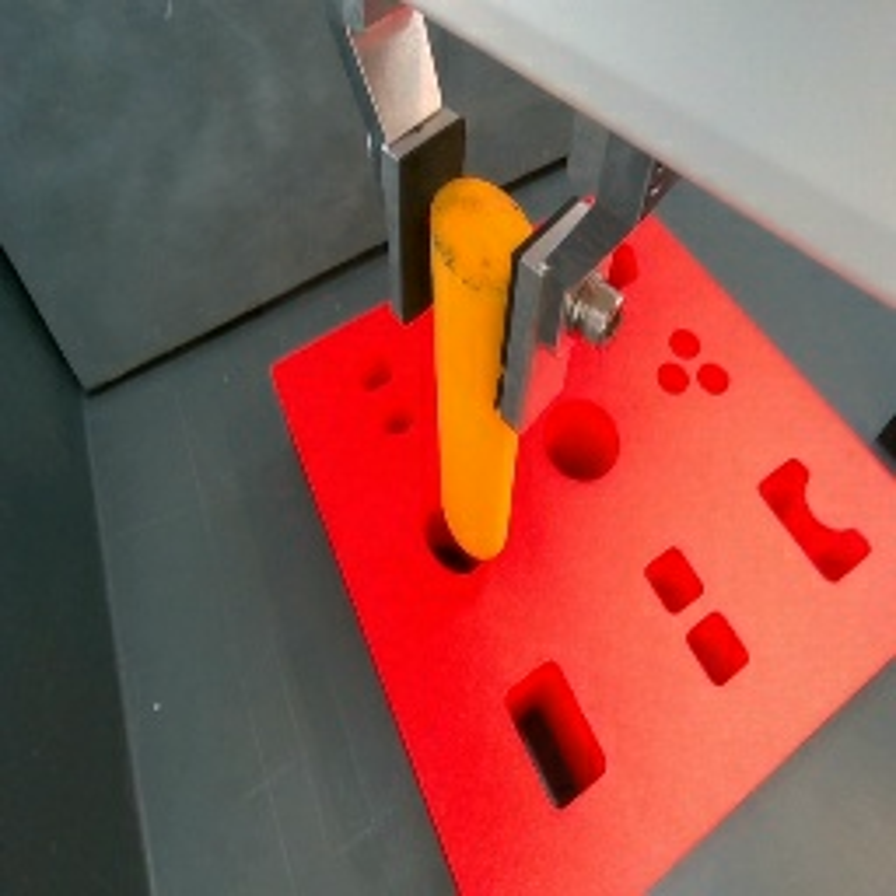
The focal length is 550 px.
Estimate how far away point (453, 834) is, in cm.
18.7
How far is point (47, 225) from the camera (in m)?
0.317
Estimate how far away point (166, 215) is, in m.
0.337
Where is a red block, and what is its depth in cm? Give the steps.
Position in the image: (694, 575)
Opposite edges: (371, 651), (876, 465)
Size in the image = sqrt((876 - 371)**2 + (651 - 465)**2) = 538 px
Actual size ~ 23.2 cm
Depth = focal length * actual size / size in the image = 550 * 23.2 / 538 = 23.7 cm
